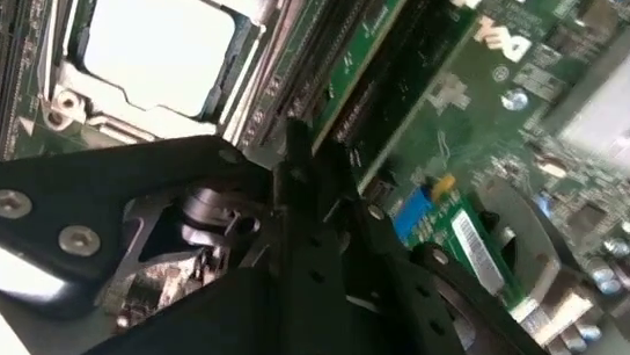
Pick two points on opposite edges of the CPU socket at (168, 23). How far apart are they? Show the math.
Actual span ≈ 7.8 cm
Edge pixels: (52, 5), (285, 42)
Span in the image = √((285 − 52)² + (42 − 5)²) = 236 px
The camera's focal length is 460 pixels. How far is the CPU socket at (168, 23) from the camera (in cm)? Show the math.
Distance = focal length × actual span / span in the image = 460 × 7.8 / 236 = 15.2 cm
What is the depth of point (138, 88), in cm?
16.1
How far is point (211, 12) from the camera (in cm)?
14.6
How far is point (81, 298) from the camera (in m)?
0.071
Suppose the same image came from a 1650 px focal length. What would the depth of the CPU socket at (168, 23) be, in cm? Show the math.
Distance = focal length × actual span / span in the image = 1650 × 7.8 / 236 = 54.5 cm
